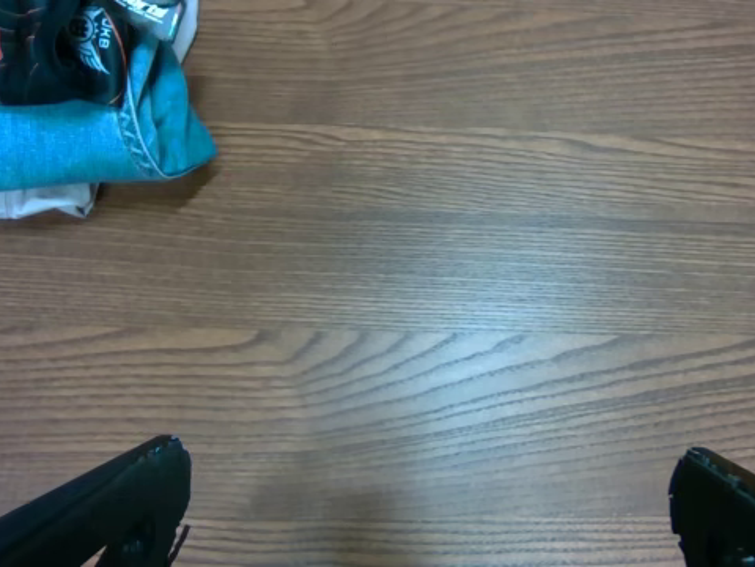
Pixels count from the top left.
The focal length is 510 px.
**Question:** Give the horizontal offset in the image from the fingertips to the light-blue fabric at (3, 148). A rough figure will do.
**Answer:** 25cm left to line up with the light-blue fabric at (3, 148).

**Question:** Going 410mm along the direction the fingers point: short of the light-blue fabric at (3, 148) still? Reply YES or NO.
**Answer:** NO

